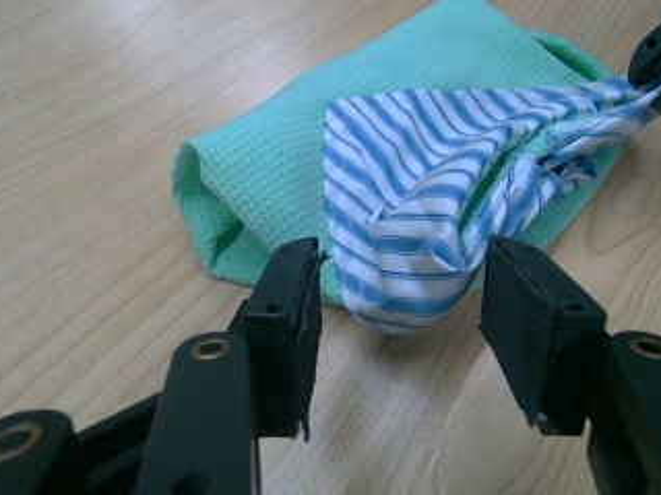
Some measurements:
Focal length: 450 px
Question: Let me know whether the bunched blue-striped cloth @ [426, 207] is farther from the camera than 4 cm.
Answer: yes

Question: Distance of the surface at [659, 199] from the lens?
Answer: around 15.8 cm

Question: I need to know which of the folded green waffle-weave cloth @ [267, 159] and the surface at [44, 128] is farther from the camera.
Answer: the surface at [44, 128]

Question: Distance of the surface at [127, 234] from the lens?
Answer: around 18.0 cm

